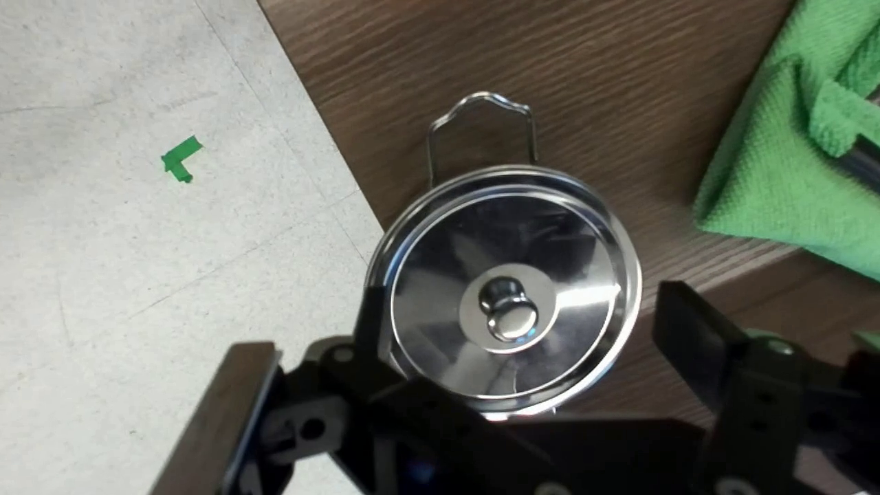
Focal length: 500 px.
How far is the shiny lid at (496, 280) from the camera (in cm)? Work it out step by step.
Actual size ≈ 9.3 cm
Edges: (392, 227), (622, 344)
Size in pixels = √((622 - 392)² + (344 - 227)²) = 258 px
Depth = focal length × actual size / size in pixels = 500 × 9.3 / 258 = 18.0 cm
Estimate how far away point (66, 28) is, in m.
0.747
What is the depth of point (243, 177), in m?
0.841
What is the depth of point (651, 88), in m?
0.188
